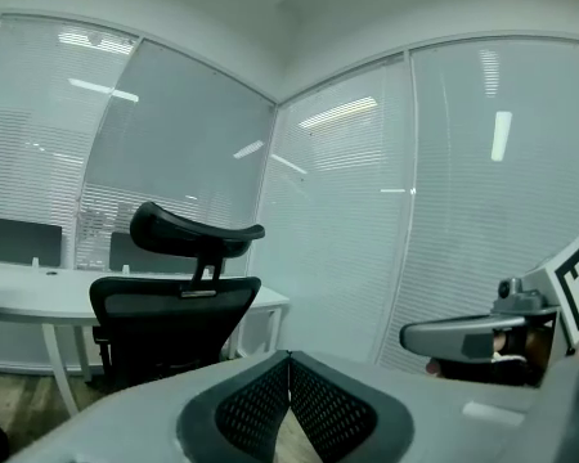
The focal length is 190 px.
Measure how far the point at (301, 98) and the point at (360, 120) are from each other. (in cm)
72.4

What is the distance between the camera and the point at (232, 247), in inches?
21.1

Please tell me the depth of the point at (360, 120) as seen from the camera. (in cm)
111.5

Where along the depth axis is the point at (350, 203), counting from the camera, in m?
1.071

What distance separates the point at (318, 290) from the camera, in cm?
110.8

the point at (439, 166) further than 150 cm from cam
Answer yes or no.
no

